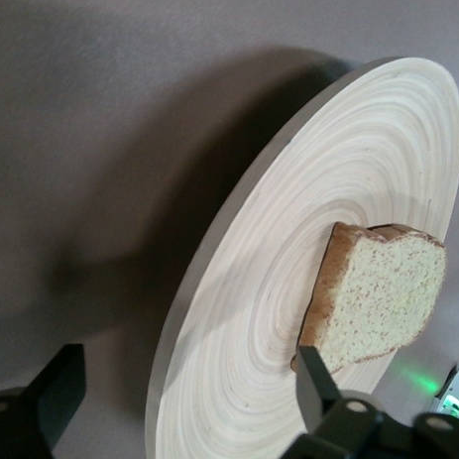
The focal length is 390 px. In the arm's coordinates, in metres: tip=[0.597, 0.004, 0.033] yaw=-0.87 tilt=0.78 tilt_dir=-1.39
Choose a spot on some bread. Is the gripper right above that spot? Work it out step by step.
Bread: at (382, 275)
Where the gripper would land: (181, 362)
Error right in the picture ~ 0.179 m
Error up in the picture ~ -0.031 m, ignoring height (the point only appears above the landing spot because of the viewpoint)
Picture right, in the arm's axes = (cos(yaw), sin(yaw)) = (cos(-0.87), sin(-0.87)) = (0.645, -0.764)
Picture up, in the arm's axes = (-sin(yaw), cos(yaw)) = (0.764, 0.645)
Move = error right * picture right + error up * picture up = 0.179 * (0.645, -0.764) + (-0.031) * (0.764, 0.645) = (0.092, -0.157) m
New position = tip + move = (0.597, 0.004) + (0.092, -0.157) = (0.689, -0.153) m
Length of the move = sqrt(0.092**2 + (-0.157)**2) = 0.182 m
Lined up (within 0.02 m)? 0.182 >= 0.02, so no
